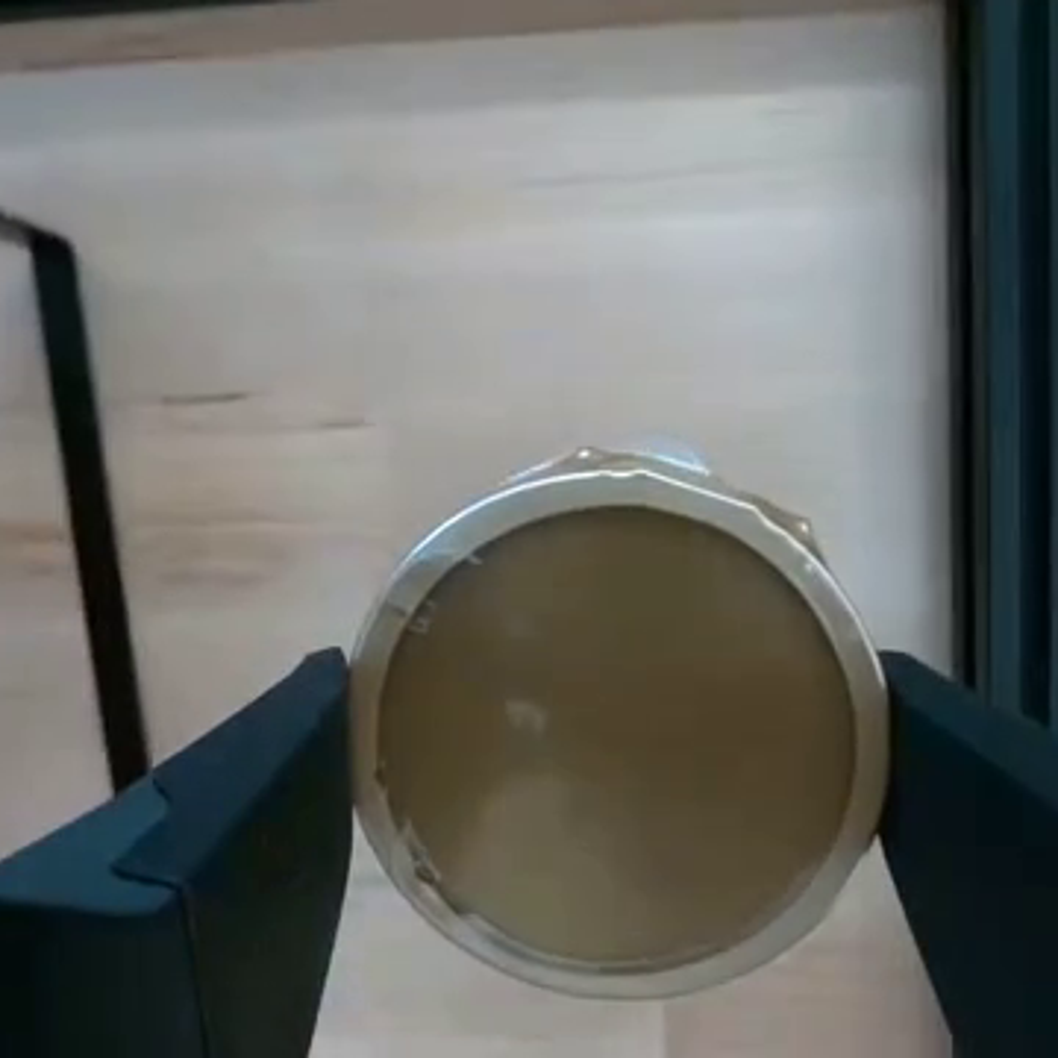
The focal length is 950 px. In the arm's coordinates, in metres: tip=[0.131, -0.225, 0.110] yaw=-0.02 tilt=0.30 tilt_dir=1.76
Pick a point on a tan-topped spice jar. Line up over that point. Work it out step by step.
Tan-topped spice jar: at (615, 747)
Spot straight below the gripper: (613, 693)
Gap right in the picture ≈ -0.001 m
Gap up in the picture ≈ -0.002 m
Picture right, in the arm's axes = (cos(yaw), sin(yaw)) = (cos(-0.02), sin(-0.02)) = (1.000, -0.020)
Picture up, in the arm's axes = (-sin(yaw), cos(yaw)) = (0.020, 1.000)
Move = gap right * picture right + gap up * picture up = -0.001 * (1.000, -0.020) + (-0.002) * (0.020, 1.000) = (-0.001, -0.002) m
New position = tip + move = (0.131, -0.225) + (-0.001, -0.002) = (0.130, -0.227) m
Distance to move = sqrt((-0.001)^2 + (-0.002)^2) = 0.002 m
Lined up to begin with (within 0.02 m)? 0.002 < 0.02, so yes
